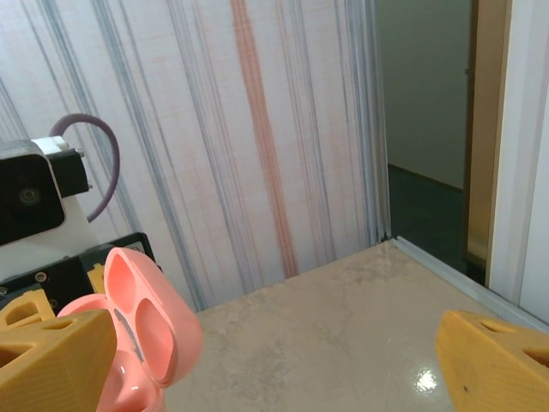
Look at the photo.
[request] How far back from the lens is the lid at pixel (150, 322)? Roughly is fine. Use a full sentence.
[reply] The camera sees the lid at pixel (150, 322) at a depth of 11 centimeters.
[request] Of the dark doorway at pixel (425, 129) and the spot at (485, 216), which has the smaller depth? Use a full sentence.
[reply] The nearer to the camera, of the dark doorway at pixel (425, 129) and the spot at (485, 216), is the spot at (485, 216).
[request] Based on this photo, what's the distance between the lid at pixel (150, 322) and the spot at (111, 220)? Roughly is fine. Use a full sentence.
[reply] A string stretched from the lid at pixel (150, 322) to the spot at (111, 220) would measure 61 centimeters.
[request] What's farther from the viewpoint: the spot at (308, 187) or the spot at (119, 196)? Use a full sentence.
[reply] Of the spot at (308, 187) and the spot at (119, 196), the one farther from the camera is the spot at (308, 187).
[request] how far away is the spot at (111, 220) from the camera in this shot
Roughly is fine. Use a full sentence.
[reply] Looking through the camera, the spot at (111, 220) is about 65 centimeters away.
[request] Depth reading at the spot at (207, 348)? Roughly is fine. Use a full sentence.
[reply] The picture puts the spot at (207, 348) at a depth of 60 centimeters.
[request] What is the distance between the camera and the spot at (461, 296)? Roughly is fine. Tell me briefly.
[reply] The scene depth at the spot at (461, 296) is 60 centimeters.
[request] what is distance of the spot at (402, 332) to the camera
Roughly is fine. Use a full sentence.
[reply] As far as I can tell, the spot at (402, 332) is 55 centimeters from the camera.
